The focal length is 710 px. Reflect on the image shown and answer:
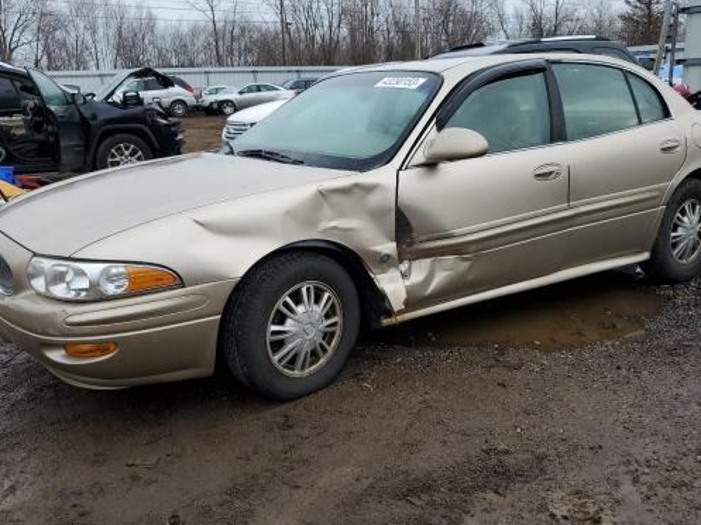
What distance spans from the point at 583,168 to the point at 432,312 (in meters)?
1.26

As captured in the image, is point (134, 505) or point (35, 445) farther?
point (35, 445)

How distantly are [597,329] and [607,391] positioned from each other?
2.78 ft

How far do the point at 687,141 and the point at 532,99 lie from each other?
4.17ft

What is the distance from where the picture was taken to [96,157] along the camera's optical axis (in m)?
9.60

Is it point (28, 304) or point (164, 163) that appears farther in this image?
point (164, 163)

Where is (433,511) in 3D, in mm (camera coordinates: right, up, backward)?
(295, -884, -2515)

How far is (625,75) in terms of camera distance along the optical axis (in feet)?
14.8

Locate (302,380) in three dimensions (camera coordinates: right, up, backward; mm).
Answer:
(-226, -554, -3336)

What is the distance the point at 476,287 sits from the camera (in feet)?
12.5

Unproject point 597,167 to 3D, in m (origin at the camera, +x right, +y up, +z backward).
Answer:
(1.44, 0.55, -4.12)

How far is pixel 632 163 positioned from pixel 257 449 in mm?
2841

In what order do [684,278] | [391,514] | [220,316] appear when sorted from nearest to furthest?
[391,514] → [220,316] → [684,278]

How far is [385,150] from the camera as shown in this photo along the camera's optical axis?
3558 mm

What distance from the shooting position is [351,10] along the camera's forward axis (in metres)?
57.2

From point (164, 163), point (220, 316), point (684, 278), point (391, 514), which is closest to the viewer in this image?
point (391, 514)

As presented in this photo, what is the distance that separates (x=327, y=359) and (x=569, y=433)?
1.14 m

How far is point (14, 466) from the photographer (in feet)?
9.68

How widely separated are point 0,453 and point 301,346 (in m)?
1.37

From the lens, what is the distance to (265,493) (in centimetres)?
267

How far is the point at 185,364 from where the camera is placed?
302cm

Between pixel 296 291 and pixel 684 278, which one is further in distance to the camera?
pixel 684 278

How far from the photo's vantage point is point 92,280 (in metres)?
2.81
